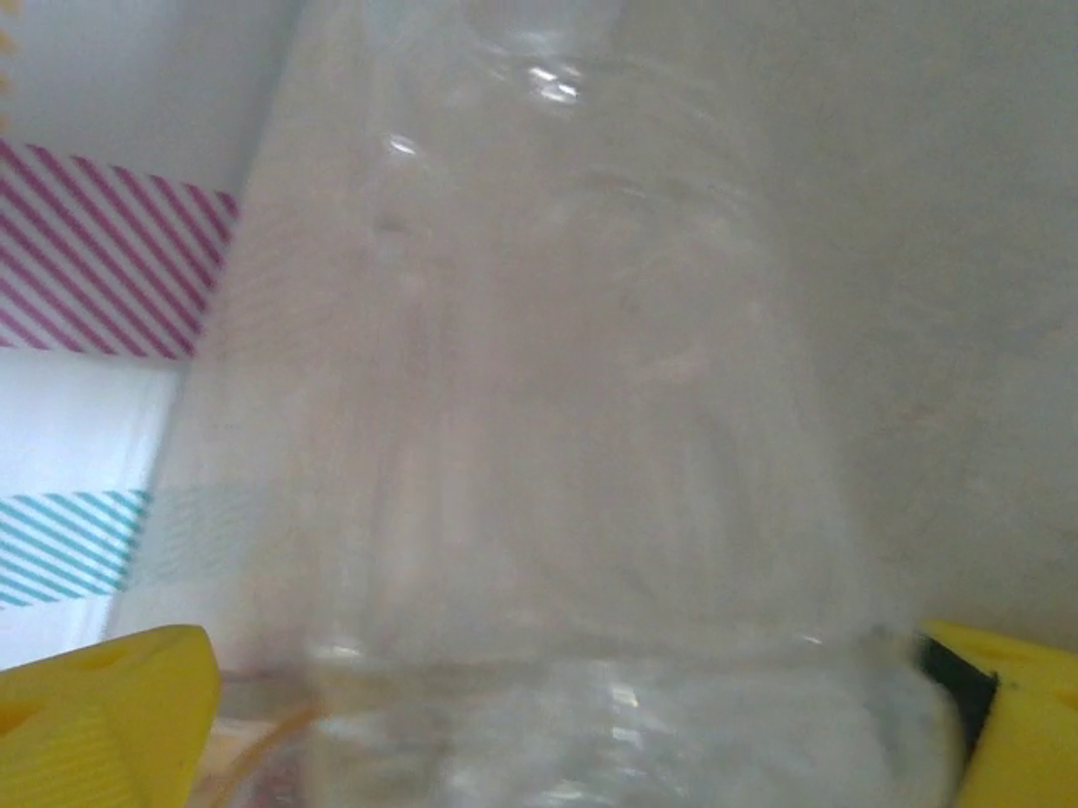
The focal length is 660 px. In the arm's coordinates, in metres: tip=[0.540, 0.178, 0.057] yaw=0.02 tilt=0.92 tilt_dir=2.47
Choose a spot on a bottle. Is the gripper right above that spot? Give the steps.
Bottle: pixel (600, 588)
Where the gripper would land: (692, 609)
Gap right in the image ≈ -0.022 m
Gap up in the image ≈ 0.001 m
Image right, in the arm's axes = (cos(yaw), sin(yaw)) = (cos(0.02), sin(0.02)) = (1.000, 0.020)
Image up, in the arm's axes = (-sin(yaw), cos(yaw)) = (-0.020, 1.000)
Move = gap right × image right + gap up × image up = -0.022 × (1.000, 0.020) + 0.001 × (-0.020, 1.000) = (-0.022, 0.001) m
New position = tip + move = (0.540, 0.178) + (-0.022, 0.001) = (0.518, 0.179) m
Distance to move = √((-0.022)² + 0.001²) = 0.022 m
Lined up (within 0.02 m)? 0.022 ≥ 0.02, so no
